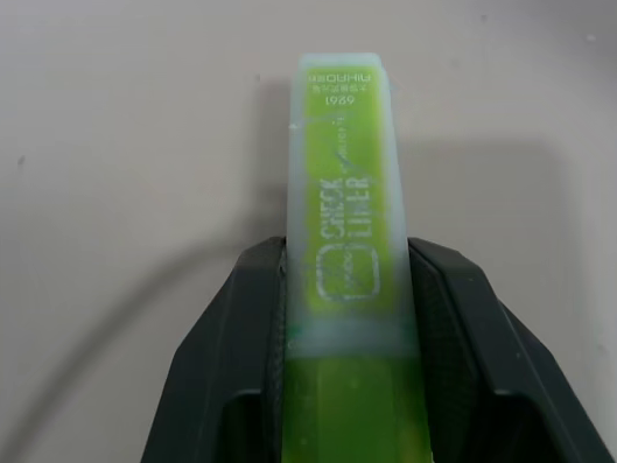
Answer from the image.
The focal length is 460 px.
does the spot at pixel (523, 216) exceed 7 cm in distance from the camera yes
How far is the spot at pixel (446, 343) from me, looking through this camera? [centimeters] It's about 6.9 cm away.
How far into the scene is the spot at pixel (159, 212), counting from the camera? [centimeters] 11.1 cm, roughly.
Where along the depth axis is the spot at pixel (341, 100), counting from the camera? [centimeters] Roughly 11.0 cm from the viewpoint.
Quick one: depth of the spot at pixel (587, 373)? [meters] The spot at pixel (587, 373) sits about 0.094 m away.
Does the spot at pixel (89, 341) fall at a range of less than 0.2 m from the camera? yes
